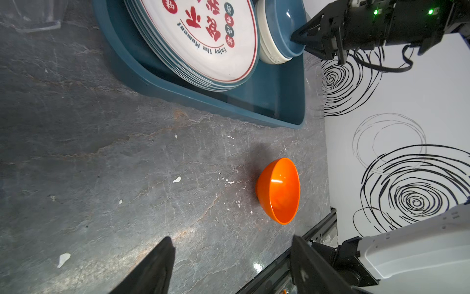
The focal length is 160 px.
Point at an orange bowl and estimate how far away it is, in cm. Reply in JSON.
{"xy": [278, 183], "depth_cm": 34.8}
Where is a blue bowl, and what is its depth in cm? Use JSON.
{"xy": [286, 16], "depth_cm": 32.5}
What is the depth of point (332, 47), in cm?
29.1
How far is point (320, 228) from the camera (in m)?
0.541
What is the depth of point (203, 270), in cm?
23.7
